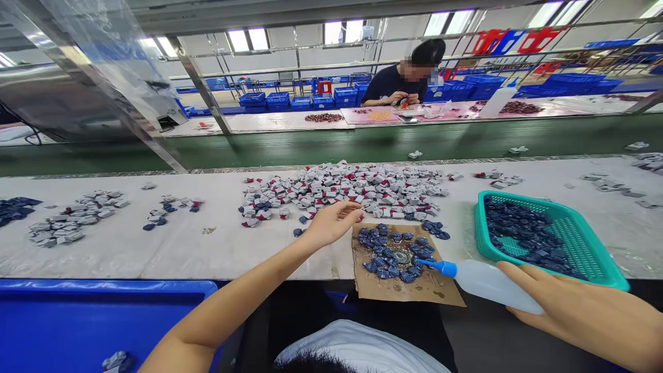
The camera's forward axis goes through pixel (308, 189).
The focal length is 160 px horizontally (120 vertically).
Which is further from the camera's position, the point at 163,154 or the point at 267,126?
the point at 267,126

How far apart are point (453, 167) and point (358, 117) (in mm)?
656

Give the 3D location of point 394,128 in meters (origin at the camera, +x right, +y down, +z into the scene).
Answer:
(0.444, -0.415, 0.844)

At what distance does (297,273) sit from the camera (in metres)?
0.310

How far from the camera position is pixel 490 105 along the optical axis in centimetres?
80.3

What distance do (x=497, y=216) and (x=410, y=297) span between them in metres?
0.320

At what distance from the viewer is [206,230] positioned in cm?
40.0

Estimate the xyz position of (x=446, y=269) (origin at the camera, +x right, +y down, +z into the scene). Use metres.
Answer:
(0.216, 0.167, 0.256)

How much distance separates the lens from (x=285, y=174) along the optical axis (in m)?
0.531

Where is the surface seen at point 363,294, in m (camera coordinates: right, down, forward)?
(0.090, 0.233, 0.271)

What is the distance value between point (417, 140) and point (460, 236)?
2.179 feet

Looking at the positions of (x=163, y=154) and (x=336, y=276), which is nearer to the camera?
(x=336, y=276)

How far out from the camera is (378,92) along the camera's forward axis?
1188 millimetres

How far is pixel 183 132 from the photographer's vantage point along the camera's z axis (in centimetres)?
96.3

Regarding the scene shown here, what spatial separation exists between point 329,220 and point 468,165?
58.8cm

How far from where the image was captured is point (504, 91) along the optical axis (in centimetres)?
73.5

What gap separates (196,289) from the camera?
293 millimetres

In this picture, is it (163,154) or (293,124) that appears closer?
(163,154)

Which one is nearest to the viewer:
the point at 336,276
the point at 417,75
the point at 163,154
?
the point at 336,276

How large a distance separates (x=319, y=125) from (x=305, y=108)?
306.7 cm

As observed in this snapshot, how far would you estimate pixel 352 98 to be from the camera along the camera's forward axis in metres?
3.253

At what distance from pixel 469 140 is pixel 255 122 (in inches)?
45.01

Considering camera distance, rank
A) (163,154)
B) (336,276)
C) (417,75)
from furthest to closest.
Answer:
(417,75)
(163,154)
(336,276)
